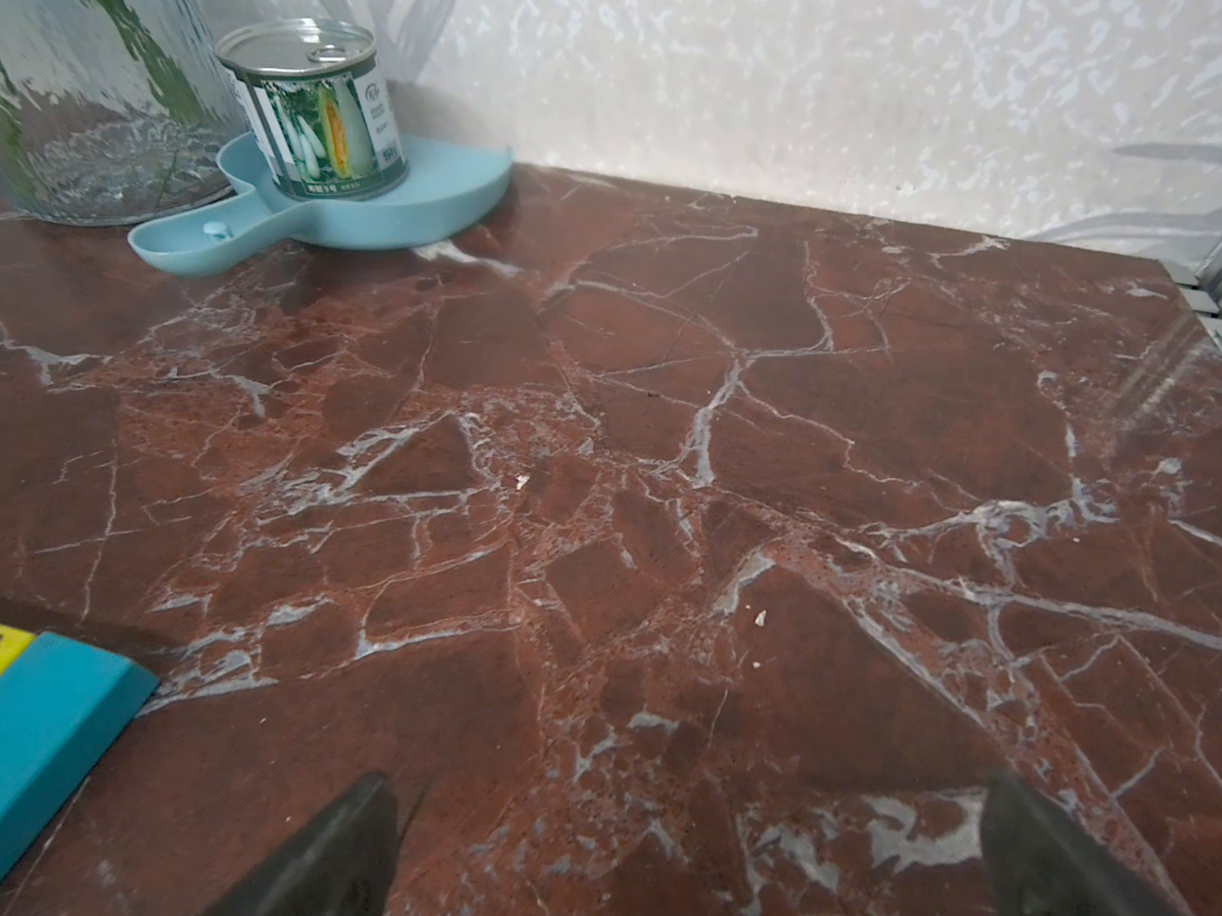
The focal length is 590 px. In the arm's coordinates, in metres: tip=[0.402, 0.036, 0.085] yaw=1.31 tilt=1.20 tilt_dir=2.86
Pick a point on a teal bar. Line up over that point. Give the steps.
Teal bar: pixel (56, 703)
Spot straight below the gripper: (663, 888)
Gap right in the picture: about -0.162 m
Gap up in the picture: about 0.031 m
Picture right, in the arm's axes = (cos(yaw), sin(yaw)) = (cos(1.31), sin(1.31)) = (0.258, 0.966)
Picture up, in the arm's axes = (-sin(yaw), cos(yaw)) = (-0.966, 0.258)
Move = gap right * picture right + gap up * picture up = -0.162 * (0.258, 0.966) + 0.031 * (-0.966, 0.258) = (-0.072, -0.148) m
New position = tip + move = (0.402, 0.036) + (-0.072, -0.148) = (0.330, -0.112) m
Distance to move = sqrt((-0.072)^2 + (-0.148)^2) = 0.165 m
Lined up before moving (within 0.02 m)? 0.165 >= 0.02, so no
